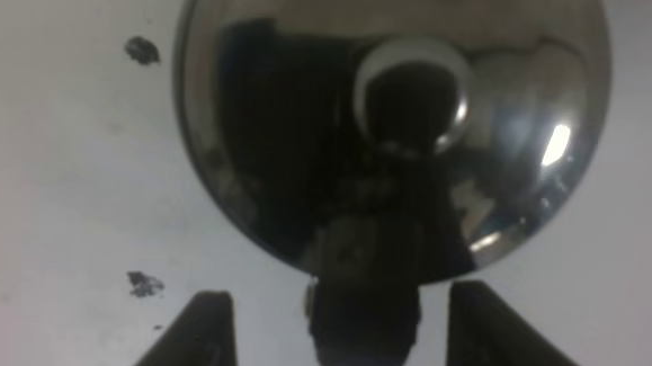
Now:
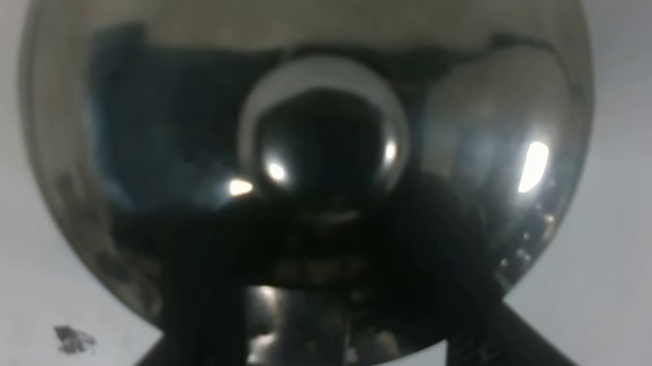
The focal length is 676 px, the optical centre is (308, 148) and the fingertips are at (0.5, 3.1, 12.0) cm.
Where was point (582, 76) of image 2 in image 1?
[602, 75]
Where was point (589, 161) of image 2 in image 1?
[600, 146]
